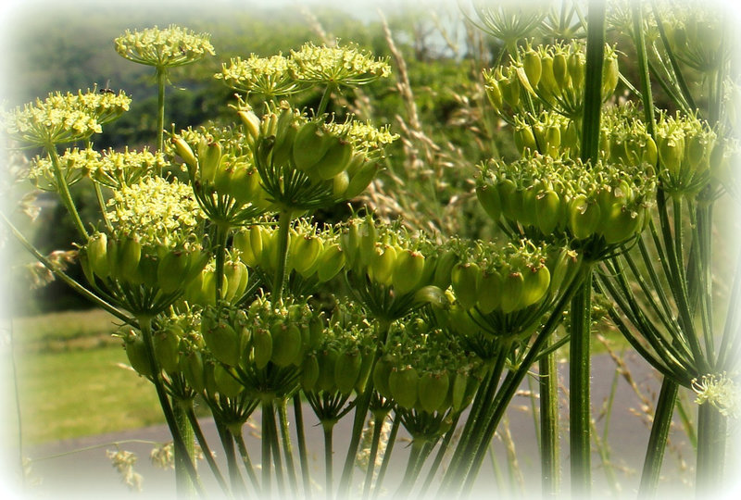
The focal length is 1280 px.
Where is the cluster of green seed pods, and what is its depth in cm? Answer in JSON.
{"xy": [569, 196], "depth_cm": 22.0}
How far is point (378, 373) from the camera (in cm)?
22.2
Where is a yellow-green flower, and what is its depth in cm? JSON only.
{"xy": [337, 65], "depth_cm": 26.8}
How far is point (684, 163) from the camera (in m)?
0.252
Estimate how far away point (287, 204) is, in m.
0.228
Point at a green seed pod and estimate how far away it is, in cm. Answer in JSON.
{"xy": [309, 145], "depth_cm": 21.8}
